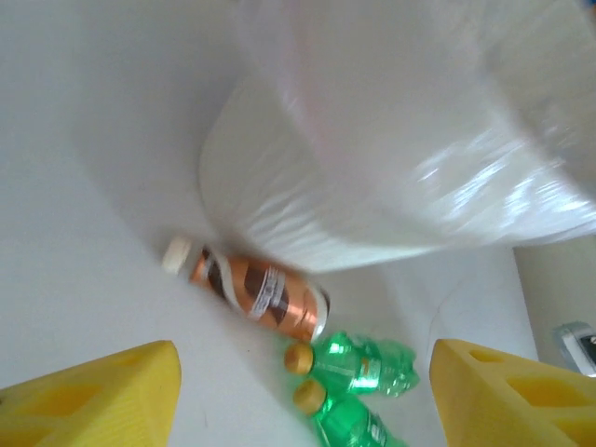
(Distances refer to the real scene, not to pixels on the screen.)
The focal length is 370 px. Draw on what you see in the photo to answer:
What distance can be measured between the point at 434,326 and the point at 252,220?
1.168 feet

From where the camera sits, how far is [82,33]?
36.6 cm

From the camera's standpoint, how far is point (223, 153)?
12.82 inches

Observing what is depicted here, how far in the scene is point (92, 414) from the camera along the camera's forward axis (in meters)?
0.060

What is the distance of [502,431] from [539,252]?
817 millimetres

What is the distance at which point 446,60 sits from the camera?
0.145 meters

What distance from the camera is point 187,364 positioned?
1.091ft

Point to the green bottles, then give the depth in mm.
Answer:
(358, 363), 366 mm

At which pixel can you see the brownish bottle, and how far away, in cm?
[256, 289], 33.4 cm

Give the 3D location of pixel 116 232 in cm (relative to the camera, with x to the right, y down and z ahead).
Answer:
(-16.5, 0.9, 33.1)

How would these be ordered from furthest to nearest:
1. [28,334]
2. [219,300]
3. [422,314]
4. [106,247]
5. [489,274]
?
[489,274], [422,314], [219,300], [106,247], [28,334]

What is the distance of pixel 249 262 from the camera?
0.350 meters

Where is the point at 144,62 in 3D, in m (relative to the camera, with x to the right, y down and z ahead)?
(-0.167, -0.174, 0.395)

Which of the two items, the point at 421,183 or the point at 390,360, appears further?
the point at 390,360

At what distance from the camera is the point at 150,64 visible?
0.398 metres

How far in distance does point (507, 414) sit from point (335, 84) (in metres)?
0.159

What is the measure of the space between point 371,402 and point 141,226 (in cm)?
32.8

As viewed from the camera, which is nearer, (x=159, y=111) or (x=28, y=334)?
(x=28, y=334)

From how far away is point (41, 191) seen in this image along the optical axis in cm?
30.7
